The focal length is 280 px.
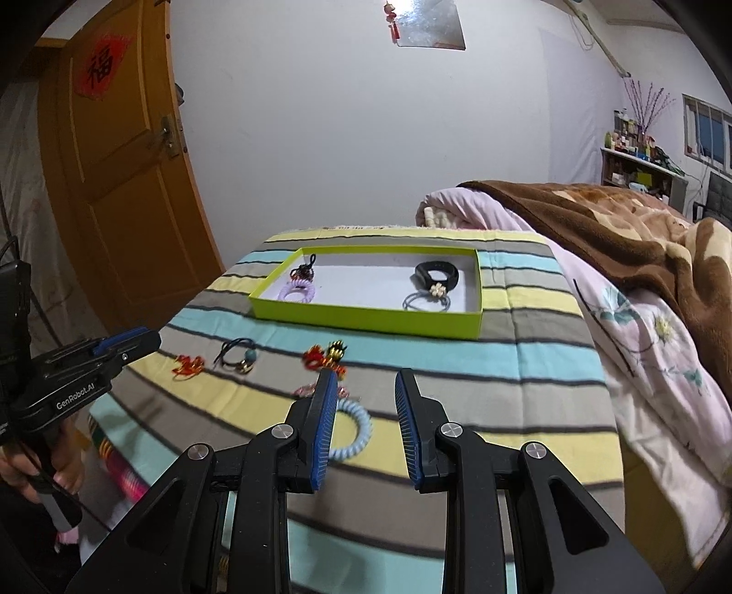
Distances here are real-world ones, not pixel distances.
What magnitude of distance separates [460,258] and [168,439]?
42.3cm

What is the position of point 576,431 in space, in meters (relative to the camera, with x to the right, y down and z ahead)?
(0.172, 0.101, 0.163)

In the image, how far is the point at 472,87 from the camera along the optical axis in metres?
1.09

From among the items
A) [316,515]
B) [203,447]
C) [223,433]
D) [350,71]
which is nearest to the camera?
[203,447]

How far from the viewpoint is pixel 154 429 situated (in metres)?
0.22

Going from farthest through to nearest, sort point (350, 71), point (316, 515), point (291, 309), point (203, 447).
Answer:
point (350, 71) > point (291, 309) > point (316, 515) > point (203, 447)

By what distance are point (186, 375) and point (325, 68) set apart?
1.40 metres

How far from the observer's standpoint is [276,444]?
71 millimetres

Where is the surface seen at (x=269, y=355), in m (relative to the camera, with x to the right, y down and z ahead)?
(-0.105, 0.054, 0.298)

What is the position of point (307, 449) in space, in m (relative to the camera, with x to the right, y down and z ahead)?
(-0.016, 0.041, 0.073)

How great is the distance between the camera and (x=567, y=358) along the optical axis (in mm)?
223

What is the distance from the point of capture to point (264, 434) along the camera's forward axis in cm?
7.4

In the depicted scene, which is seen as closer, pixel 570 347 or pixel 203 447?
pixel 203 447

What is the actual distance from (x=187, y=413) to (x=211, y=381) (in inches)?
1.90

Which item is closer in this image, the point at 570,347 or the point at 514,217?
the point at 570,347

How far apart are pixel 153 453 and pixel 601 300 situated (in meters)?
0.64

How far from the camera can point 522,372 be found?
8.89 inches

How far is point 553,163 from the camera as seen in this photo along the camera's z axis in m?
1.39

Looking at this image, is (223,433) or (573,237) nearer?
(223,433)

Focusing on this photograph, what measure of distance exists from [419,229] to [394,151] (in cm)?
98.5

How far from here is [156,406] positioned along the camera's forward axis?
24.1 centimetres

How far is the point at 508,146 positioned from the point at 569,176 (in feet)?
2.09

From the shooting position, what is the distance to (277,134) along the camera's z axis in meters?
1.13
